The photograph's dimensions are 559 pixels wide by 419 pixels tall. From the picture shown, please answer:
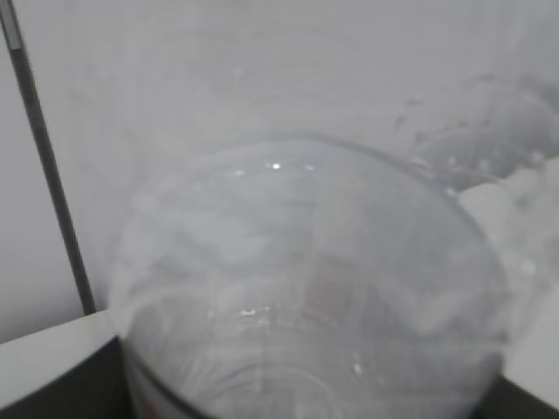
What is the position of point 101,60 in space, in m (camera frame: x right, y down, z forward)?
(-0.093, -0.070, 0.226)

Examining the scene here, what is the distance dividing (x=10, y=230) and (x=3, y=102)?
0.07 m

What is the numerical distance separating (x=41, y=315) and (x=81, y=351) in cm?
4.7

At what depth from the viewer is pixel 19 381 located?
0.23m

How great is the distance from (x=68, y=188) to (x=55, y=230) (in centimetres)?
2.9

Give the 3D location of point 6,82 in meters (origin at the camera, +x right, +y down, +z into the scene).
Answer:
(-0.133, -0.055, 0.211)

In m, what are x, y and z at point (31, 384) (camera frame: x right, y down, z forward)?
(-0.132, 0.101, 0.232)

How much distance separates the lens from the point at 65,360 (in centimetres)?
24.6

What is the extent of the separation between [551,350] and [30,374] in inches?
11.93

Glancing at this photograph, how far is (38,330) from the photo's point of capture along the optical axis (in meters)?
0.28

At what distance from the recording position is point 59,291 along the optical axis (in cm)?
27.8

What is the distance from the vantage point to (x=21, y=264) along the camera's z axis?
0.26 meters

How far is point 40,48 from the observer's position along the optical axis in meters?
0.21

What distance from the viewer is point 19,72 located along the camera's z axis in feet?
0.69

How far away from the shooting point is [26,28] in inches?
7.93

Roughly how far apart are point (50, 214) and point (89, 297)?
6.8 cm

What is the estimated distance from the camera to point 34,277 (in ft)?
0.87
